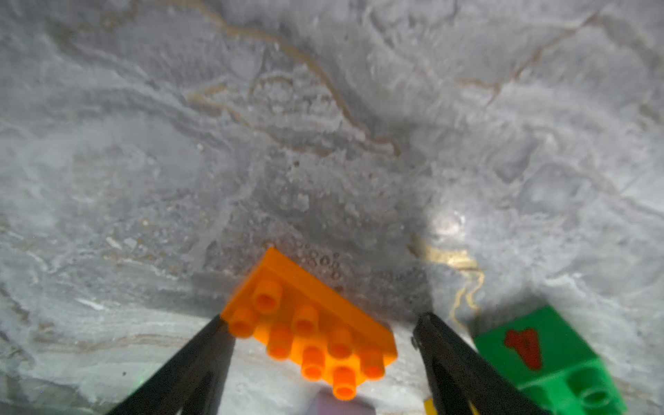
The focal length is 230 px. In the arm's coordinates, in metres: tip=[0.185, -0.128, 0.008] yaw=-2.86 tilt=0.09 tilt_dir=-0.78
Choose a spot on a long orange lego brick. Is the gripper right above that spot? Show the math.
Long orange lego brick: at (309, 323)
Spot straight below the gripper: (327, 327)
Offset right in the picture ≈ -0.005 m
Offset up in the picture ≈ 0.014 m
Picture right, in the arm's axes = (cos(yaw), sin(yaw)) = (cos(-2.86), sin(-2.86)) = (-0.961, -0.278)
Picture up, in the arm's axes = (-sin(yaw), cos(yaw)) = (0.278, -0.961)
Move = offset right * picture right + offset up * picture up = -0.005 * (-0.961, -0.278) + 0.014 * (0.278, -0.961) = (0.009, -0.012) m
Goal = tip + move = (0.185, -0.128) + (0.009, -0.012) = (0.194, -0.140) m
Length of the move = sqrt(0.009^2 + (-0.012)^2) = 0.015 m
Lined up (within 0.02 m)? 0.015 < 0.02, so yes
